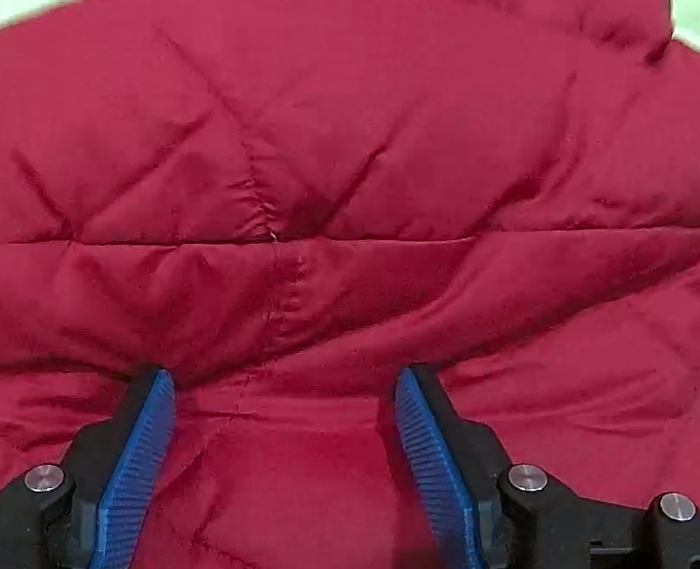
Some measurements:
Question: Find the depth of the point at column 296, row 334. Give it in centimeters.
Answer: The point at column 296, row 334 sits about 10.9 cm away.

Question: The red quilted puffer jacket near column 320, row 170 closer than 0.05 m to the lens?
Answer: no

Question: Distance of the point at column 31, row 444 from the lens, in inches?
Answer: That's 3.8 in.

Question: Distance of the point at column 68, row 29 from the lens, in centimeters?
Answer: 11.1 cm from the camera.

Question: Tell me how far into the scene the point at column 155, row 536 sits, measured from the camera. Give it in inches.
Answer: Depth: 3.6 in.

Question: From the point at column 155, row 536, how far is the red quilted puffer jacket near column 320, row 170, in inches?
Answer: Approximately 3.2 in.

